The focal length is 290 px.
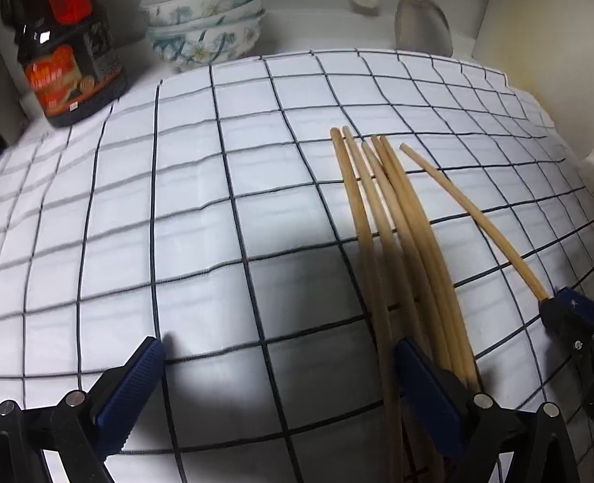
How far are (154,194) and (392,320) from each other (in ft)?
0.480

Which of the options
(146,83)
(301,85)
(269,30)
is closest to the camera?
(301,85)

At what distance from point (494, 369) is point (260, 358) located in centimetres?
11.8

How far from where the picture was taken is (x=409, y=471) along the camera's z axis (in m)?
0.083

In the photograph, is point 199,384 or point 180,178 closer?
point 199,384

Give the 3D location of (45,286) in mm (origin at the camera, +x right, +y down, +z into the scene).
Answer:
(-147, 23, 115)

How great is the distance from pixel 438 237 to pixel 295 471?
0.136 metres

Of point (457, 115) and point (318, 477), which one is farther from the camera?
point (457, 115)

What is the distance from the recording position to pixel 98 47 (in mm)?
165

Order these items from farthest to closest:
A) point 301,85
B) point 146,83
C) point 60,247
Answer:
point 146,83, point 301,85, point 60,247

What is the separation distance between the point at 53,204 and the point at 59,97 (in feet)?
0.397

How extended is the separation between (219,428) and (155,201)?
0.125m

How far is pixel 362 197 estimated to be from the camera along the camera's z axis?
0.156 meters

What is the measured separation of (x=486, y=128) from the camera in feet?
0.715

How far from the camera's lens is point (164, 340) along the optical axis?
0.357ft

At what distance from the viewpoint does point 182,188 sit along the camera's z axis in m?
0.154

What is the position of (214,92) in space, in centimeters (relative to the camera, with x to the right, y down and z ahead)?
(-6.3, -11.9, 19.6)

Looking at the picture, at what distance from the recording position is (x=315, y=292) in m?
0.125

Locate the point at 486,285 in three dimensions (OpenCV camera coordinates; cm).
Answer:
(10.7, 2.2, 13.1)

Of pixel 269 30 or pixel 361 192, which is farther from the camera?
pixel 269 30

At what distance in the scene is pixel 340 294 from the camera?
12.5 centimetres

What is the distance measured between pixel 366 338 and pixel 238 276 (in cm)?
6.4

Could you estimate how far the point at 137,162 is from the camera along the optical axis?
0.164 meters
